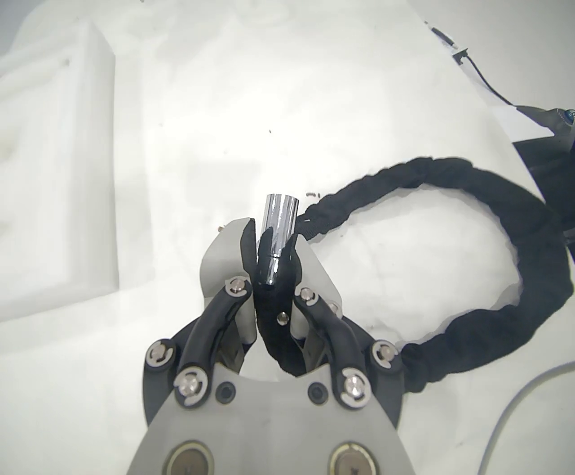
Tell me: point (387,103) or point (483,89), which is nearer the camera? Point (387,103) is in front.
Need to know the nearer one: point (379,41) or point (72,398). That would be point (72,398).
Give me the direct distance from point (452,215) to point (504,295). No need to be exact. Roughly 7 cm.
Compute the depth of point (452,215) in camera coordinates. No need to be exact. Its depth is about 17 cm.
